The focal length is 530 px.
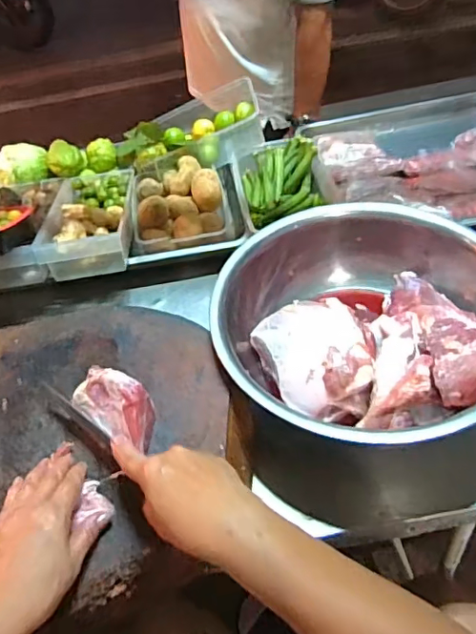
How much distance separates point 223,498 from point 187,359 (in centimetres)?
24.6

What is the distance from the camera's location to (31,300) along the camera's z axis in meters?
0.875

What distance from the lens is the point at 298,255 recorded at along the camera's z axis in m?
0.765

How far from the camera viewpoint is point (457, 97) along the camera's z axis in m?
1.097

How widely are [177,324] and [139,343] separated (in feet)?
0.174

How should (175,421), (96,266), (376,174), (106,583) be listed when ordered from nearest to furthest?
1. (106,583)
2. (175,421)
3. (96,266)
4. (376,174)

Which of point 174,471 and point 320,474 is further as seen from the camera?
point 320,474

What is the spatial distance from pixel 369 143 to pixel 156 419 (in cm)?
68.5

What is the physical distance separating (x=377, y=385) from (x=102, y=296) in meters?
0.493

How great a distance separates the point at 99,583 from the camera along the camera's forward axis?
48.5 centimetres

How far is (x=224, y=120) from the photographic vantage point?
102.1cm

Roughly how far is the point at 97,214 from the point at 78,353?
27.4cm

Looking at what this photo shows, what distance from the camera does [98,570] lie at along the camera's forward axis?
49.3 centimetres

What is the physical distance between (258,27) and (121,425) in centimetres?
90.1

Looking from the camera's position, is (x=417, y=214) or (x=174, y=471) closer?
(x=174, y=471)

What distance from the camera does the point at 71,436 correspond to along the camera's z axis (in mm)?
587

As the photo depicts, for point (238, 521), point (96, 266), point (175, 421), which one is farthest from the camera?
point (96, 266)

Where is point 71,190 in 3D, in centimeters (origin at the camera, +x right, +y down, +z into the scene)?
(-30.1, -23.0, 94.9)

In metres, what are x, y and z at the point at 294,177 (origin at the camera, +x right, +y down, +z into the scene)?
(0.100, -0.248, 0.928)

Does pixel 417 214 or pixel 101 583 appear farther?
pixel 417 214

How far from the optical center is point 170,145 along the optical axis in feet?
3.284

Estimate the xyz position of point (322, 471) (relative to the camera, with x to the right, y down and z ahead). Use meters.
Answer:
(0.102, 0.184, 0.652)

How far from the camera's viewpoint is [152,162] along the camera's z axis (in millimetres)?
950
